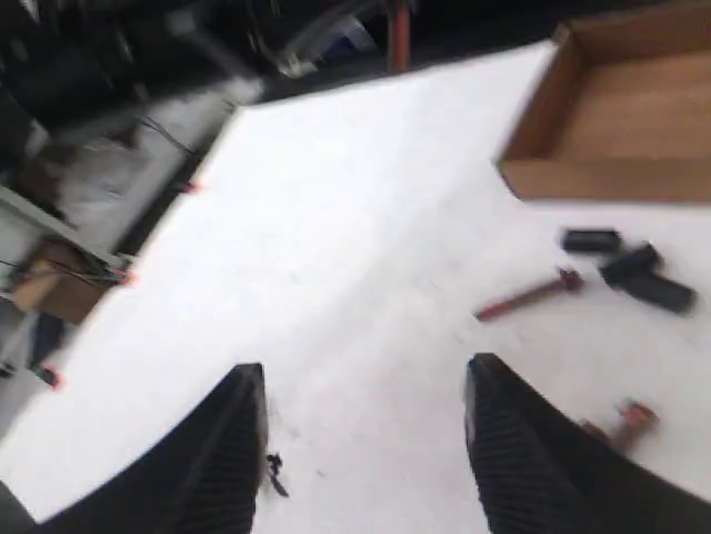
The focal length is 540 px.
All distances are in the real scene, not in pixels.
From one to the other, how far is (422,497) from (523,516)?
0.269 m

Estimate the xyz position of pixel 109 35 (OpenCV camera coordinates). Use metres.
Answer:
(-0.105, -0.087, 0.229)

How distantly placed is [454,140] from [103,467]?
458 millimetres

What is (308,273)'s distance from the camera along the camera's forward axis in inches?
20.33

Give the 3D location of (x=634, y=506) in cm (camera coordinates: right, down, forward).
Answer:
(3.5, 3.3, 7.0)

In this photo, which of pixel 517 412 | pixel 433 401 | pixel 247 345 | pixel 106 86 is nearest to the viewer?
pixel 517 412

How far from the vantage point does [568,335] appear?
336mm

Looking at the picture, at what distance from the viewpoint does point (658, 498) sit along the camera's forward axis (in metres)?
0.072

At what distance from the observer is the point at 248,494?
10.7 centimetres

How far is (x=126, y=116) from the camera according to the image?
0.813 ft

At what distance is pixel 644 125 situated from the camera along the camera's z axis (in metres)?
0.398

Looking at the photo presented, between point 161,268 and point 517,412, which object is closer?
point 517,412

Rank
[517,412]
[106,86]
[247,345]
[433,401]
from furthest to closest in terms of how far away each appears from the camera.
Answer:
[247,345] > [433,401] > [106,86] > [517,412]

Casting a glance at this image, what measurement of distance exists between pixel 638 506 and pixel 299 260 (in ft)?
1.560

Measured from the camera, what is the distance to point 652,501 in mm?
71

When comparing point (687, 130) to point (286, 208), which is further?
point (286, 208)

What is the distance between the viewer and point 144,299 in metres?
0.669

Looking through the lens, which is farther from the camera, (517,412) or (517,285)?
(517,285)

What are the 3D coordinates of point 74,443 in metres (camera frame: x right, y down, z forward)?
(-0.304, 0.212, 0.582)

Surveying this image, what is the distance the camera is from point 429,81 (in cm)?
58.1

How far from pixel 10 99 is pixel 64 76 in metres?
0.027

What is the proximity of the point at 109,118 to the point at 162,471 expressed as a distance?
0.206 metres

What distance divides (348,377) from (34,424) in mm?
462
